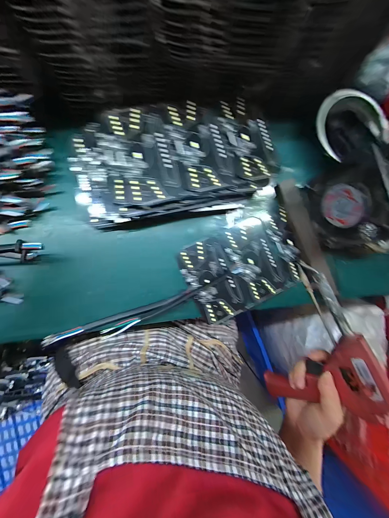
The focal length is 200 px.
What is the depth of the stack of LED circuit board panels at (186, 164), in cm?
28.9
